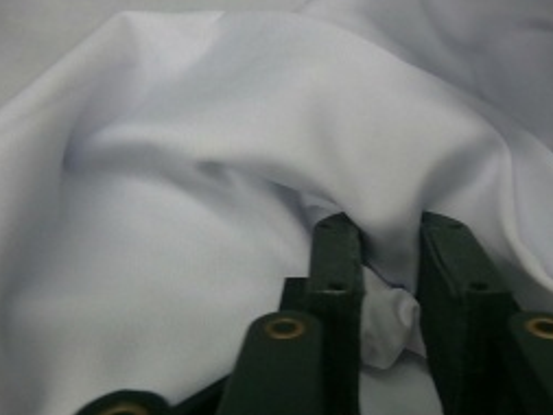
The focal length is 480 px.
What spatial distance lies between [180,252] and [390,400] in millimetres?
60

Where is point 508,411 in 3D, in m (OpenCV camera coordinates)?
(0.033, 0.030, 0.064)

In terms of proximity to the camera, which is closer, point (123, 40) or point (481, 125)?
point (481, 125)

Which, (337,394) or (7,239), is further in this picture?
(7,239)

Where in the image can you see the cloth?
(385, 230)

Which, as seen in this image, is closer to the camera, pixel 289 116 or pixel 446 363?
pixel 446 363

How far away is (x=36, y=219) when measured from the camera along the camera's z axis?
0.401 ft

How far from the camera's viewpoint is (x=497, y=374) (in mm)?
67

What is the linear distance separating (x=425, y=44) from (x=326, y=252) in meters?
0.054

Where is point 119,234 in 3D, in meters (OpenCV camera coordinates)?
(-0.038, 0.007, 0.122)

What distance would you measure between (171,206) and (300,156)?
4.0cm

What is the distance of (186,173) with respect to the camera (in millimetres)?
118

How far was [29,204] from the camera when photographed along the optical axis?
4.75 inches

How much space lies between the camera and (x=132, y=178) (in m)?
0.126

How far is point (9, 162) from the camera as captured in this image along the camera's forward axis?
12.0 centimetres

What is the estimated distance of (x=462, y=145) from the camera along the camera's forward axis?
90mm

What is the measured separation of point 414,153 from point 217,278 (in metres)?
0.054

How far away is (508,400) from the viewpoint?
0.064 meters
